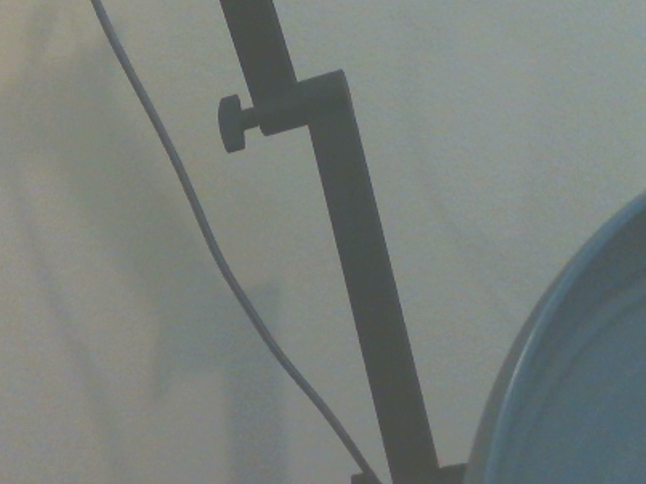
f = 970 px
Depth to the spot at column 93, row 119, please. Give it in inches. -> Approximately 25.3 in
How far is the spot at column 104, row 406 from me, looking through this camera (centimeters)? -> Approximately 69.3 cm
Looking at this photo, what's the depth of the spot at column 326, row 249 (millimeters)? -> Approximately 646 mm
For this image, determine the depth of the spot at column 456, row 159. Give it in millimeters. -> Approximately 618 mm
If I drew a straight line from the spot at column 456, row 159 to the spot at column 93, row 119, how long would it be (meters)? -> Approximately 0.240 m
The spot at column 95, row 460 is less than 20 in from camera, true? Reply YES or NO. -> NO
